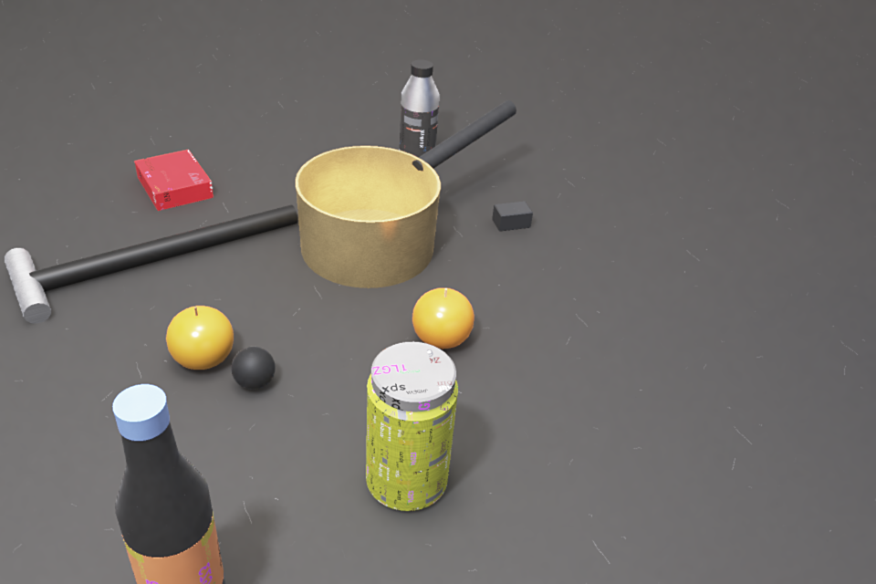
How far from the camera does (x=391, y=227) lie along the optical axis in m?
0.898

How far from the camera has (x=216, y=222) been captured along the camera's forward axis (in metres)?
1.031

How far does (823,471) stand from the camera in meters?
0.776

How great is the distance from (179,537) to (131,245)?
50.5cm

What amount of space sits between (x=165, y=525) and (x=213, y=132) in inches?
31.96

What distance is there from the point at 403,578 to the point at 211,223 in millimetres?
556

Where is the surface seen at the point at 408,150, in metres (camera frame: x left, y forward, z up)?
(0.043, 1.159, 0.204)

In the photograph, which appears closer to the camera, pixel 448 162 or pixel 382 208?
pixel 382 208

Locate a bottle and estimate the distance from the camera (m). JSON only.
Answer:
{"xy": [419, 110], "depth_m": 1.117}

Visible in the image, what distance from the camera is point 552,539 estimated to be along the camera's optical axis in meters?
0.697

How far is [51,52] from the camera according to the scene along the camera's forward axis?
1.391 meters

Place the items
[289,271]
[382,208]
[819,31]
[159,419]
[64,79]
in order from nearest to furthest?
[159,419], [289,271], [382,208], [64,79], [819,31]

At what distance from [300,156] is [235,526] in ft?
2.060

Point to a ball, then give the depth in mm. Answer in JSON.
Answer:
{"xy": [253, 368], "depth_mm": 783}

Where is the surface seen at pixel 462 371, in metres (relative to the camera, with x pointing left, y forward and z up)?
(-0.025, 0.850, -0.084)

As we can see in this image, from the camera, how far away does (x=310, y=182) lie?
39.10 inches

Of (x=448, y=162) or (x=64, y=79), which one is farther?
(x=64, y=79)

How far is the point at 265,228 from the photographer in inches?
39.66

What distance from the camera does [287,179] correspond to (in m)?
1.123
